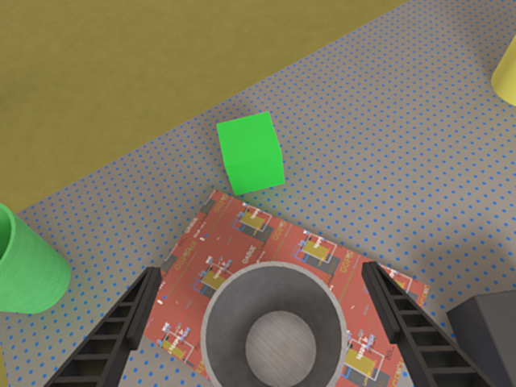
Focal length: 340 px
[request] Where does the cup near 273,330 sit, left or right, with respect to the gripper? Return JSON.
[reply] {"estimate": "right"}
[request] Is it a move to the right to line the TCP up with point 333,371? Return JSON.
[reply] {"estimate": true}
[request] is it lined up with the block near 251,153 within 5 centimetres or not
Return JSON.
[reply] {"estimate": true}
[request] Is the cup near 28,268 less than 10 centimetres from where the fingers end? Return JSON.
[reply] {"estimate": false}
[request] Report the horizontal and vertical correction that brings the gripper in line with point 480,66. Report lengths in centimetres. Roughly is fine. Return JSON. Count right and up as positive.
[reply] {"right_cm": 26, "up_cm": 3}
